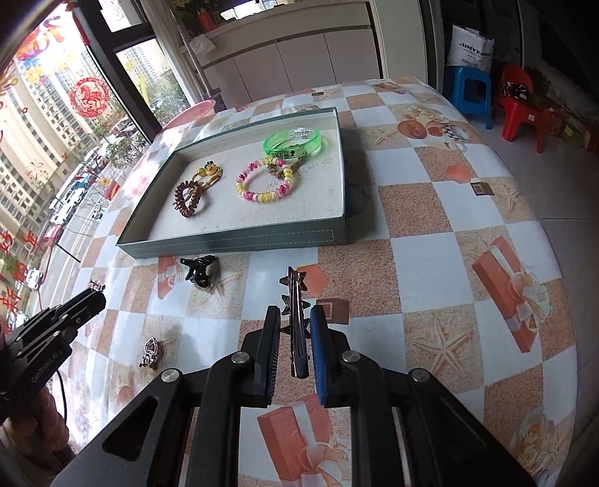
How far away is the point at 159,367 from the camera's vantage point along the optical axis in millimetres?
179

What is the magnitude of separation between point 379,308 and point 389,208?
9.8cm

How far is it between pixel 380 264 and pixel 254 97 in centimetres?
157.3

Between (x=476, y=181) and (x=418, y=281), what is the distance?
5.77 inches

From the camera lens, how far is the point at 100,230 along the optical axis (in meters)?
0.34

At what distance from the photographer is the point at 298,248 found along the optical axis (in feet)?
0.68

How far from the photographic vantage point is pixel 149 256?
0.26m

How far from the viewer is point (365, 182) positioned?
0.23 m

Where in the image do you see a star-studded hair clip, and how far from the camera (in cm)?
[298,318], 12.0 cm

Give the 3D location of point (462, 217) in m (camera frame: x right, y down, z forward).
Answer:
(0.160, -0.037, 0.172)

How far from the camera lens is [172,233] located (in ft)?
0.88

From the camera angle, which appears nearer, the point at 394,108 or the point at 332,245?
the point at 332,245

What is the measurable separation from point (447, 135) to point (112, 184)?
4.098 ft

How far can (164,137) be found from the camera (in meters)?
0.51

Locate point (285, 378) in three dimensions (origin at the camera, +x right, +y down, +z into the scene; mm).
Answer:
(-6, 89, 151)

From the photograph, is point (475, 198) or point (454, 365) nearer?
point (454, 365)

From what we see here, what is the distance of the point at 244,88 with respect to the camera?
1207 millimetres

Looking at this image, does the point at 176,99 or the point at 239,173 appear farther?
the point at 176,99
